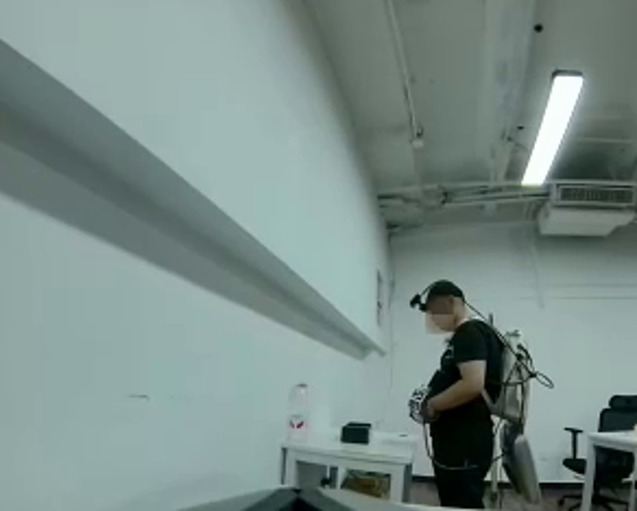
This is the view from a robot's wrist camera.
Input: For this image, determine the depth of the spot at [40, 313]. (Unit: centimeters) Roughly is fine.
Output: 48 centimeters.
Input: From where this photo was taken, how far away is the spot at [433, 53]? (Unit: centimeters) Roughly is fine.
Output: 220 centimeters.
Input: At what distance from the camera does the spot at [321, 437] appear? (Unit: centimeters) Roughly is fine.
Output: 151 centimeters.
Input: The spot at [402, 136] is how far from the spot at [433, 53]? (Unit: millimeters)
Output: 731 millimeters.
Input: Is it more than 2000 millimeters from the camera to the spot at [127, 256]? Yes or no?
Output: No.
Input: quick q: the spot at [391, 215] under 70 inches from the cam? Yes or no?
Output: No.
